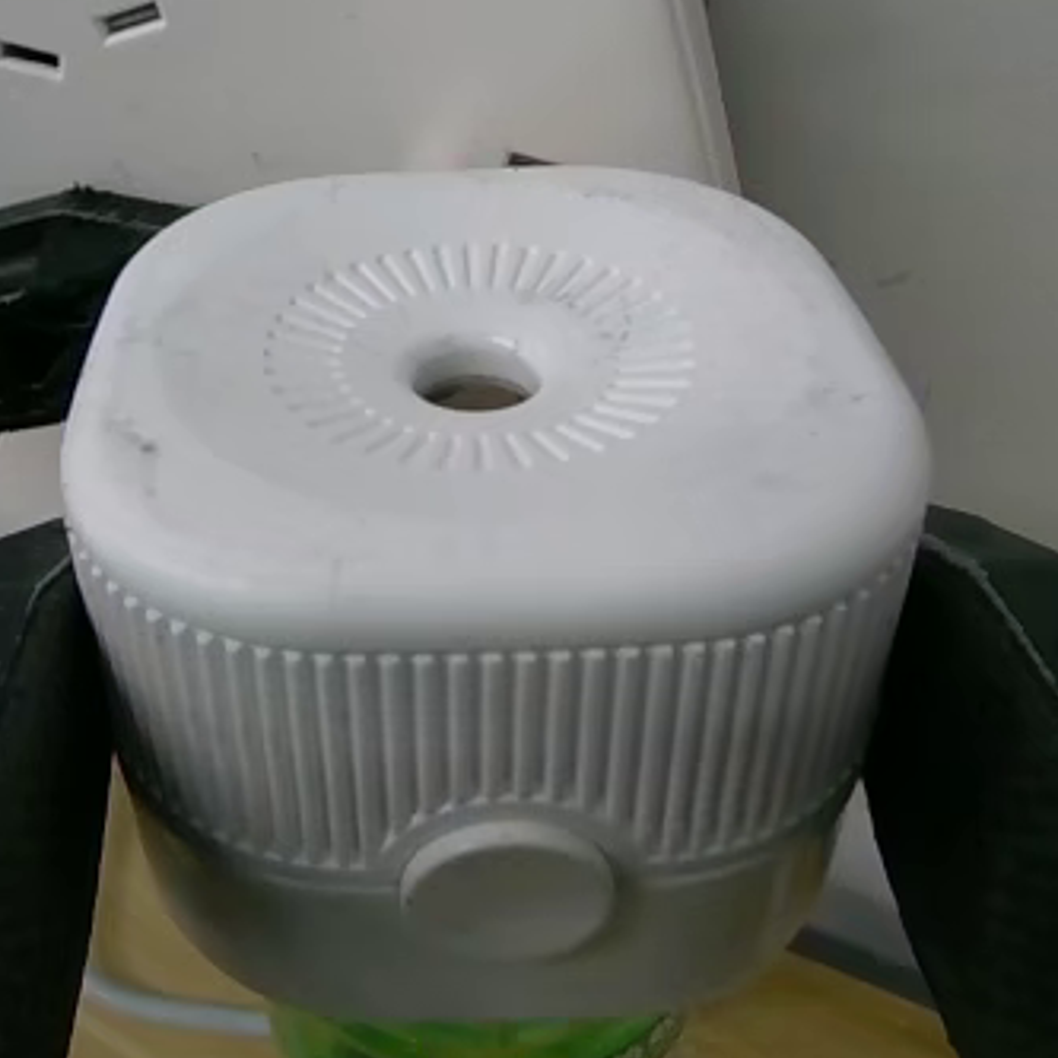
What gripper opening do I need for the heater?
A. 49 millimeters
B. 85 millimeters
A.
camera to the heater distance pls
A. 74 millimeters
B. 48 millimeters
A.
